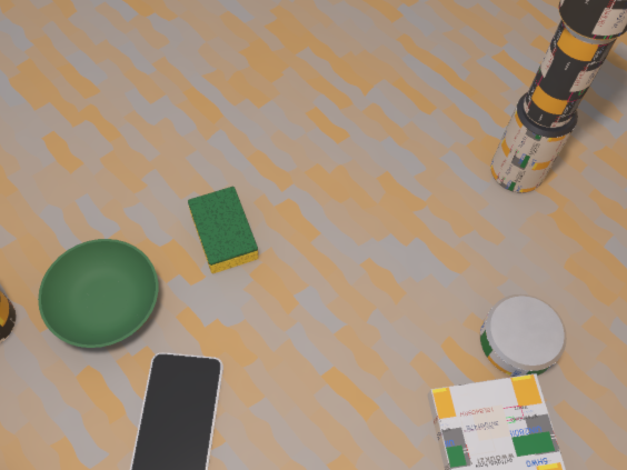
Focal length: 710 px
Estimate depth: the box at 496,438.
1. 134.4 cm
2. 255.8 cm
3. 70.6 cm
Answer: 3.
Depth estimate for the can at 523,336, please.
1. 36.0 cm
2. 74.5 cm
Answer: 2.
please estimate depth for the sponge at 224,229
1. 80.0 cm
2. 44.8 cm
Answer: 1.
